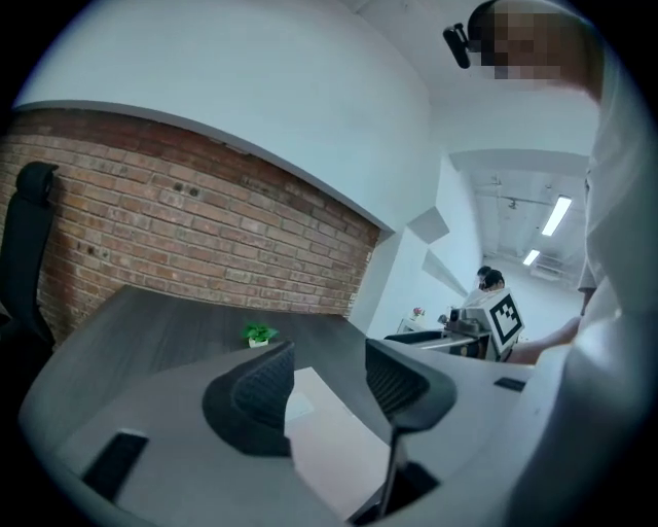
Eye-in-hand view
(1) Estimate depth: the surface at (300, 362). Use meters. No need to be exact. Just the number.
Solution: 0.47
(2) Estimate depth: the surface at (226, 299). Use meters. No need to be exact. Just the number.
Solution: 0.63
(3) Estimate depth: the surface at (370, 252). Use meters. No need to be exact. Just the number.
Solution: 1.07
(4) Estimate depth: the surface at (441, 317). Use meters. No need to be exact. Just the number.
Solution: 2.49
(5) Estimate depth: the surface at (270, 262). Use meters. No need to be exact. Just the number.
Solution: 0.72
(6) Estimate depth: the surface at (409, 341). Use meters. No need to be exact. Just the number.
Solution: 0.22
